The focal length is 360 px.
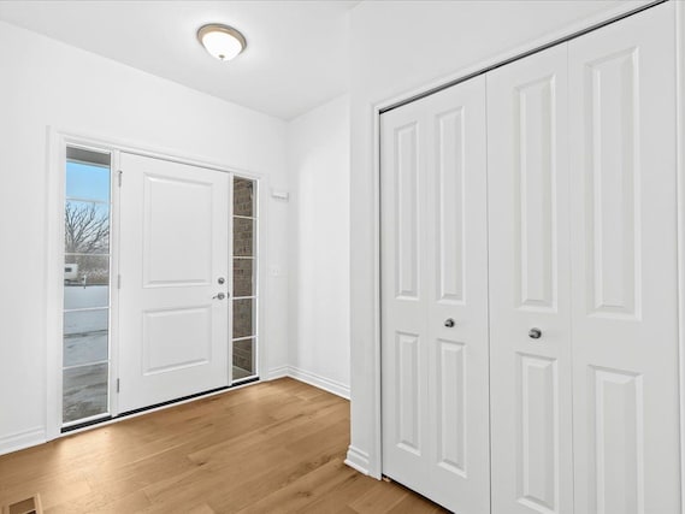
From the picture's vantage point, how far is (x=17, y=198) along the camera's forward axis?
2.20 meters

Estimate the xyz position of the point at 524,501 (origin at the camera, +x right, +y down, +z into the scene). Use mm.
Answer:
(733, 990, 1490)

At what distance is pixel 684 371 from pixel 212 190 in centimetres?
318

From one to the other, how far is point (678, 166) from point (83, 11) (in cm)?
305

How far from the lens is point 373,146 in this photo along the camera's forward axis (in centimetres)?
201

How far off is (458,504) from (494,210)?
4.45 ft

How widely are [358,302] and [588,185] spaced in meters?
1.21

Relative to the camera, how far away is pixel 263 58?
2692mm

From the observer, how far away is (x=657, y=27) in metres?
1.22

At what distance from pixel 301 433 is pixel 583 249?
2031mm

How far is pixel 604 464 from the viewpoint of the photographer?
4.30 ft

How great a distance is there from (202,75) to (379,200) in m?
1.99

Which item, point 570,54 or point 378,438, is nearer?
point 570,54

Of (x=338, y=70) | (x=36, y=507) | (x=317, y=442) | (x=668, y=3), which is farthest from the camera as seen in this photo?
(x=338, y=70)

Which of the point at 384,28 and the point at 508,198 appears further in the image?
the point at 384,28

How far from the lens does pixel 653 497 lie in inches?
47.8

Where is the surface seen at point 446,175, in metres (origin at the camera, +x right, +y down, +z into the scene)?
(0.49, -0.39, 1.74)

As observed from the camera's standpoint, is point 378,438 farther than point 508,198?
Yes

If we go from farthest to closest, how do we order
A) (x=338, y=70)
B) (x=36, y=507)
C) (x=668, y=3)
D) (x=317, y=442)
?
(x=338, y=70)
(x=317, y=442)
(x=36, y=507)
(x=668, y=3)

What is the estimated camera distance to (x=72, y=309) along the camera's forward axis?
2.48m

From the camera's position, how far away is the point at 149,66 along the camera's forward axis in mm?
2732

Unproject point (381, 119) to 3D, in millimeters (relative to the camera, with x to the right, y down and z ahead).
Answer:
(213, -770, 2028)

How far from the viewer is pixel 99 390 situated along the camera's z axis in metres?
2.63
